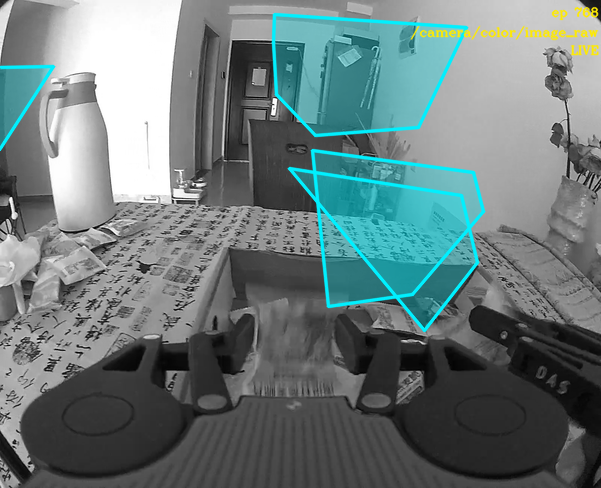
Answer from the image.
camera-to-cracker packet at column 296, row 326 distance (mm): 142
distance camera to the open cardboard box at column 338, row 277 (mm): 320
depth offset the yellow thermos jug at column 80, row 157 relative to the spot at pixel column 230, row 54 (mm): -3272
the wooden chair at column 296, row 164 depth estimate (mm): 1083
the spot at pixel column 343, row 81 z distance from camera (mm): 2499
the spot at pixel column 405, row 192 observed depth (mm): 1891
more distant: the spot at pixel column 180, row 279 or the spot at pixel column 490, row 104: spot at pixel column 490, row 104
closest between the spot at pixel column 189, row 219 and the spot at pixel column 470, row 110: spot at pixel column 189, row 219
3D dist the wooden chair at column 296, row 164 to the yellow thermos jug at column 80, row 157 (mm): 824
